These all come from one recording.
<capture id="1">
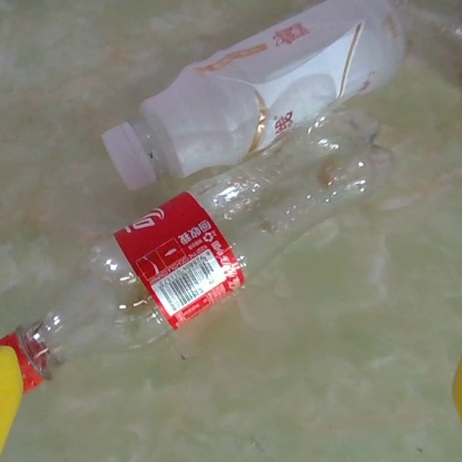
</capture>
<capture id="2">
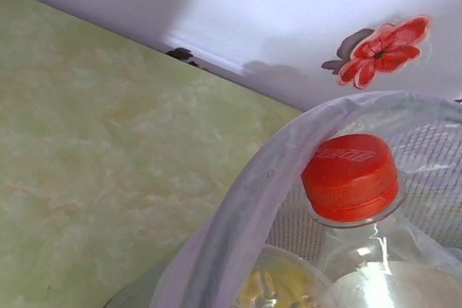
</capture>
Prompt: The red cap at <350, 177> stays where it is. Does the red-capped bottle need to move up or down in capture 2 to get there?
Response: up

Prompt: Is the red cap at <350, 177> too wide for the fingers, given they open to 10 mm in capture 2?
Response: yes

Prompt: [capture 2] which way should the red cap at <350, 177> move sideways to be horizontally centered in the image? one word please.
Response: left

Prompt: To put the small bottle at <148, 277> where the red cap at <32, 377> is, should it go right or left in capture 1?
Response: left

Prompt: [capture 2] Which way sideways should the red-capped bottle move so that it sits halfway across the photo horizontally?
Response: left

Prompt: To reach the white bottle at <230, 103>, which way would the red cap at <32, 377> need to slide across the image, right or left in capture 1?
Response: right

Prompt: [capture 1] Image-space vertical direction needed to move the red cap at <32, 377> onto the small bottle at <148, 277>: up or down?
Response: up

